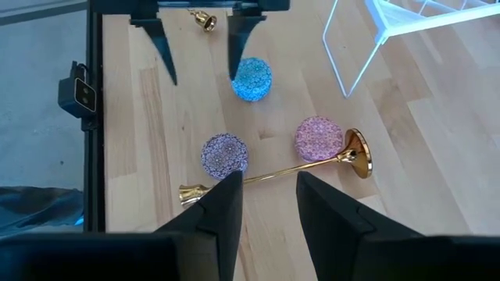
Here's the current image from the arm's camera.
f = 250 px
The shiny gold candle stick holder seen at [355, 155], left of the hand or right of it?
right
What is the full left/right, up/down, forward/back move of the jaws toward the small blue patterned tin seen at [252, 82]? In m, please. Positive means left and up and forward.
+0.006, +0.003, +0.281
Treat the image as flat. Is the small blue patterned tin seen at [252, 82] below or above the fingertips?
above
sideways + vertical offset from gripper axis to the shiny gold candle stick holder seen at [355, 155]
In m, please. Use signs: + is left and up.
-0.124, -0.077
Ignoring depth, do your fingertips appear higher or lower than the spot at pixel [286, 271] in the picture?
higher
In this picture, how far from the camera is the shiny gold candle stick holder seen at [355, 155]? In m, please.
0.321
